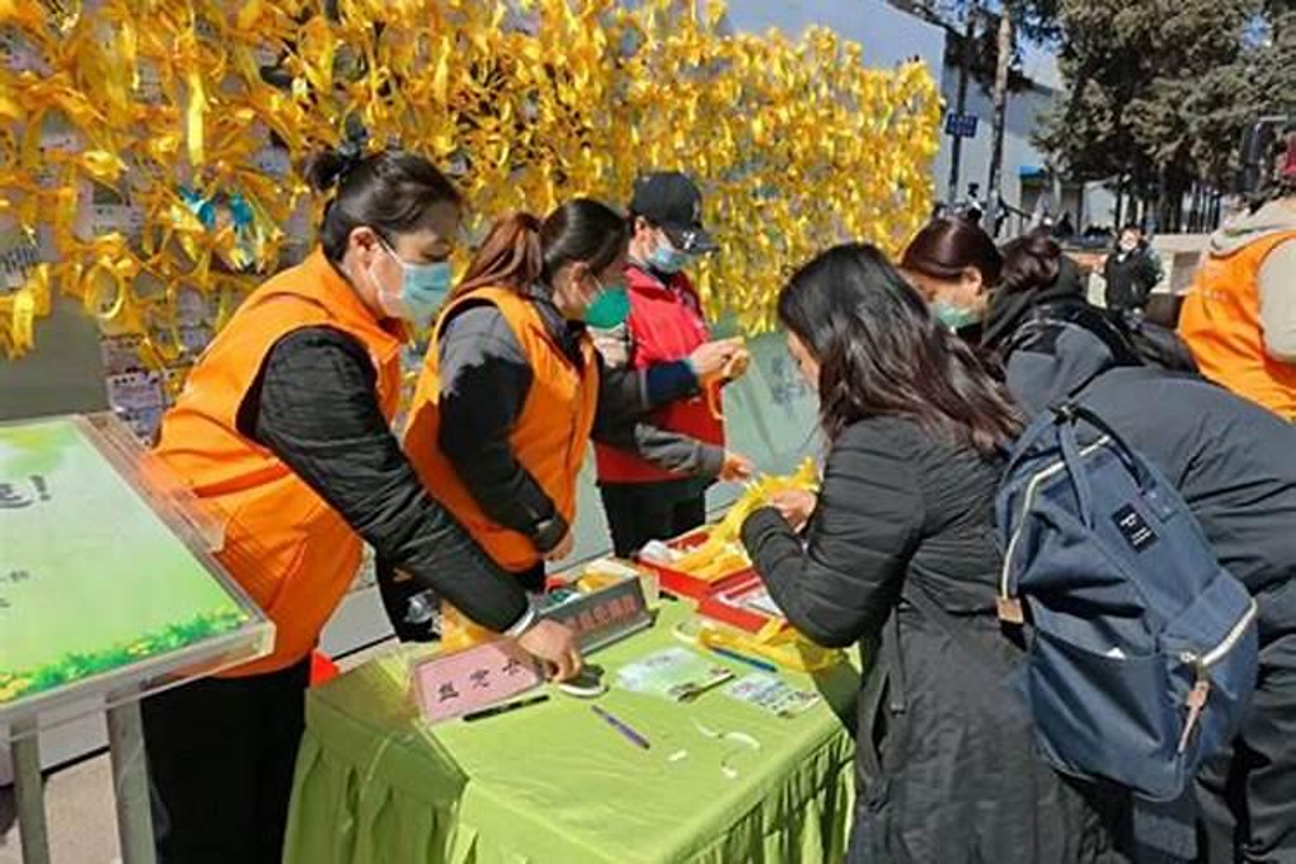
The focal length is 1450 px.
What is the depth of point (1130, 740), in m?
1.732
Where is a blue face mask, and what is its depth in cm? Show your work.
Pixel: (417, 291)
Edge pixels: (387, 313), (448, 265)
Size in the image = √((448 − 387)² + (313 − 265)²) = 78 px
True size ≈ 10.6 cm
Distance = focal length × true size ÷ size in the image = 1450 × 10.6 ÷ 78 = 197.1 cm
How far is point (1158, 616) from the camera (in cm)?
175.0
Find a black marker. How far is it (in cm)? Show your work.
Pixel: (505, 707)
Edge pixels: (463, 719), (548, 697)
Size in the image = √((548 − 463)² + (719 − 697)²) = 88 px
True size ≈ 11.6 cm
Distance = focal length × true size ÷ size in the image = 1450 × 11.6 ÷ 88 = 191.1 cm
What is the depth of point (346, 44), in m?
2.879
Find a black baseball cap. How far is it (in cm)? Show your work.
Pixel: (673, 209)
Edge pixels: (643, 175), (709, 251)
Size in the image = √((709 − 643)² + (251 − 175)²) = 101 px
True size ≈ 20.2 cm
Distance = focal length × true size ÷ size in the image = 1450 × 20.2 ÷ 101 = 290.0 cm
